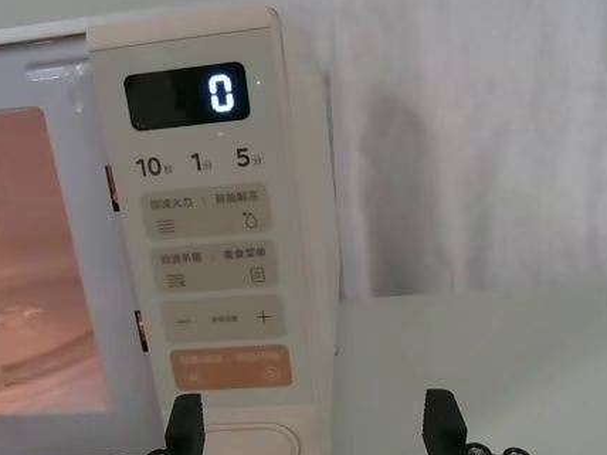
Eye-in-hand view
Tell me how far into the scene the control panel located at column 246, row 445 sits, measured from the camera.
284 mm from the camera.
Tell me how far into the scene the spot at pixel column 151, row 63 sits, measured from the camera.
229 mm from the camera.
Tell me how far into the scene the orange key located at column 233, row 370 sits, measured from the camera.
271 mm from the camera.
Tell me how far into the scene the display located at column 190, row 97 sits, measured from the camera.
233 mm from the camera.
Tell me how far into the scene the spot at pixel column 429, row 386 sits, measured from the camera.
394 mm from the camera.
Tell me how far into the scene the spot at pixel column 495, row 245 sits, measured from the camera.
602 mm from the camera.
